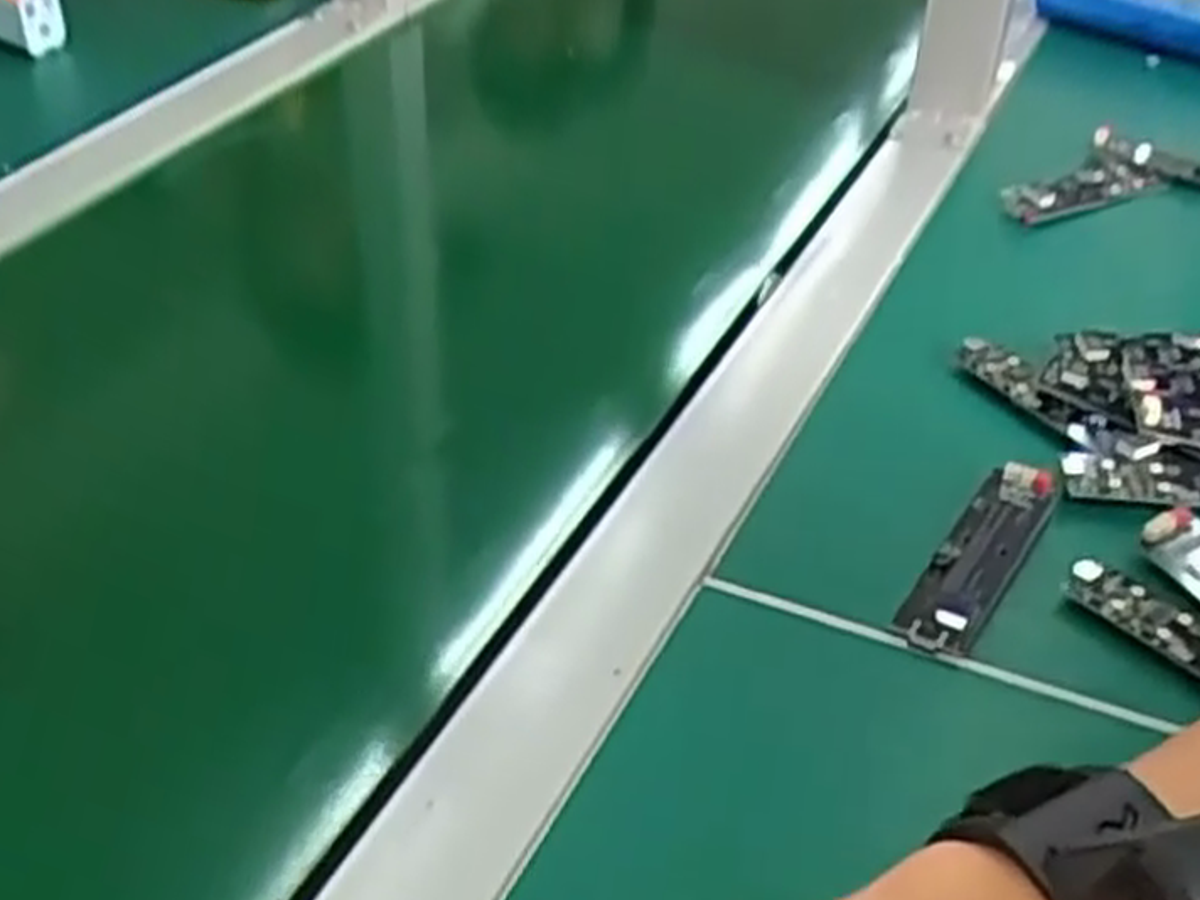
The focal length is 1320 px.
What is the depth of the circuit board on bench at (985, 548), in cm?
41.6
